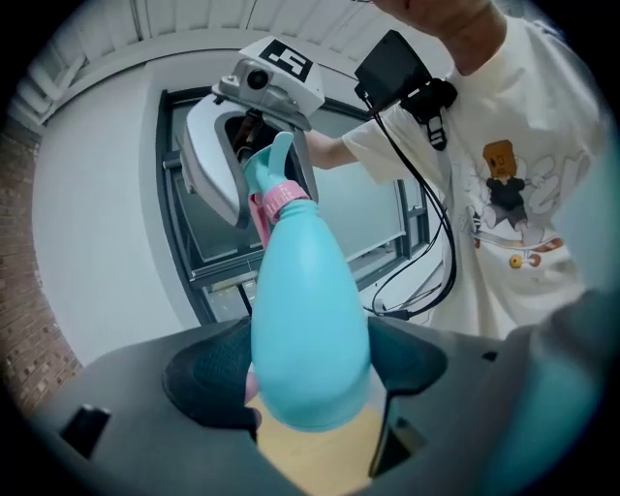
The picture puts the surface at (283, 366) at a depth of 5.9 cm.
The distance separating the surface at (312, 288) and the surface at (283, 366) is roughly 4.2 cm.
In this image, the depth of the surface at (189, 309) is roughly 74.0 cm.
